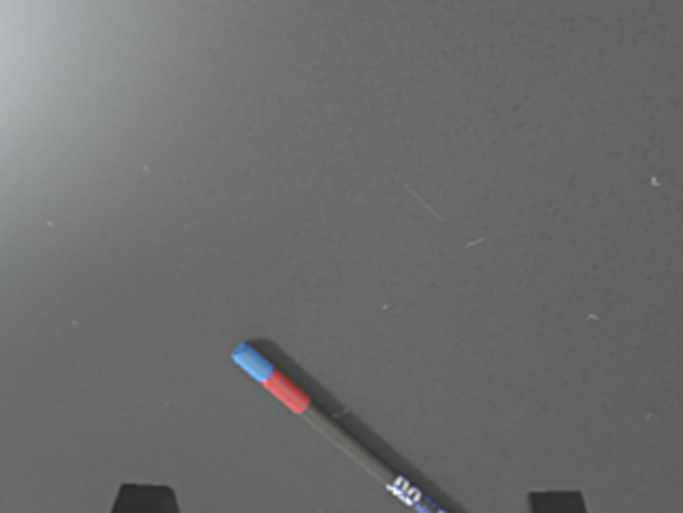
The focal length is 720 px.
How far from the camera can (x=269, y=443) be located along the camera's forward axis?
0.295m

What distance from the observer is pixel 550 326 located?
0.214m

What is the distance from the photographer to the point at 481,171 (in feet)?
0.604

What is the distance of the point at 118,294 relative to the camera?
9.98 inches

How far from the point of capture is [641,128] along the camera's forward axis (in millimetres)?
164

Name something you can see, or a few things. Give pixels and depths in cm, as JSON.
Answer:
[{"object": "pen", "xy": [343, 439], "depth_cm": 26.8}]

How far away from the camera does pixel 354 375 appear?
0.251m

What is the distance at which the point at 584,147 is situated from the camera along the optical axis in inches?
6.76

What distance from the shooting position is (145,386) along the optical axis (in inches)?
11.38
